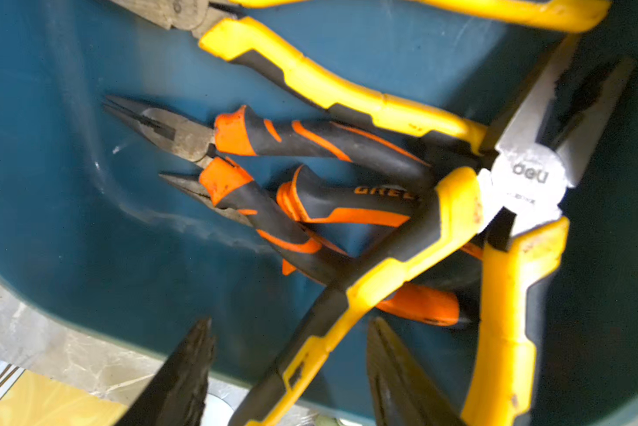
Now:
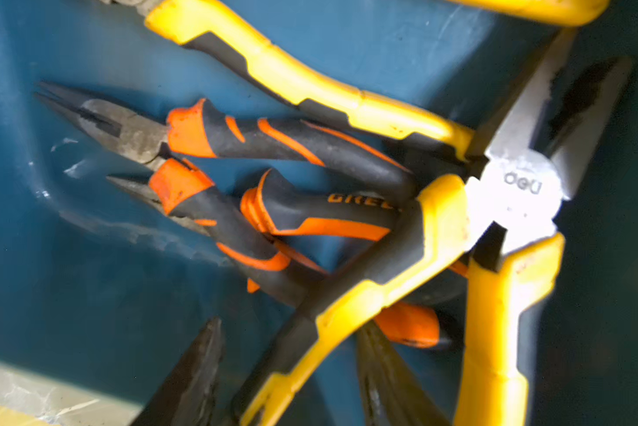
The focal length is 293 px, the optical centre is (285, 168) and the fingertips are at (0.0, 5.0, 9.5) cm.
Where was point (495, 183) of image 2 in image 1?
[505, 173]
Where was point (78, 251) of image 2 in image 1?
[135, 239]
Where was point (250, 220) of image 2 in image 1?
[285, 210]
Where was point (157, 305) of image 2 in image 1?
[204, 285]
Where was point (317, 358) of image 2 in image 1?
[347, 324]
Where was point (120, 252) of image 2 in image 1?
[170, 240]
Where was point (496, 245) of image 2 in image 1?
[506, 228]
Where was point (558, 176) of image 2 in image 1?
[563, 166]
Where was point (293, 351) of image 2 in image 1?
[327, 318]
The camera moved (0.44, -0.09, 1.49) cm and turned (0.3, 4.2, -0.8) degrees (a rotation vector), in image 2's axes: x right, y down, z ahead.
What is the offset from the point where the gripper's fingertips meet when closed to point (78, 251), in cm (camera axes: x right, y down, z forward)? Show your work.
Match in image 1: (135, 239)
Lens distortion: small
Without the rotation = (135, 239) rotated by (-0.3, -4.2, 0.8) degrees = (106, 241)
Shift in x = 106 - 78 = 28 px
Pixels from centre = 106 - 285 = -179 px
Depth = (focal length × move right - pixels from centre × move ahead) / shift = (293 × 0.44 - (-179) × 1.49) / 28 = (128.92 - (-266.71)) / 28 = 395.63 / 28 = 14.1 cm
Right of the camera ≈ -10.0 cm
Down from the camera ≈ 3.7 cm
From the fingertips = (right, down, depth) - fingertips = (-10.0, 3.7, 14.1) - (0.0, 5.0, 9.5) = (-10.0, -1.3, 4.6) cm
Between the fingers? no
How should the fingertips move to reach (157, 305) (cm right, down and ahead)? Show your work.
Match in image 1: (204, 285)
Lens distortion: small
Without the rotation = (204, 285) rotated by (-0.3, -4.2, 0.8) degrees = (178, 288)
Shift in x = 178 - 157 = 21 px
Pixels from centre = 178 - 285 = -107 px
Depth = (focal length × move right - pixels from centre × move ahead) / shift = (293 × 0.44 - (-107) × 1.49) / 21 = (128.92 - (-159.43)) / 21 = 288.35 / 21 = 13.7 cm
Right of the camera ≈ -6.0 cm
Down from the camera ≈ 6.0 cm
From the fingertips = (right, down, depth) - fingertips = (-6.0, 6.0, 13.7) - (0.0, 5.0, 9.5) = (-6.0, 1.0, 4.2) cm
Between the fingers? no
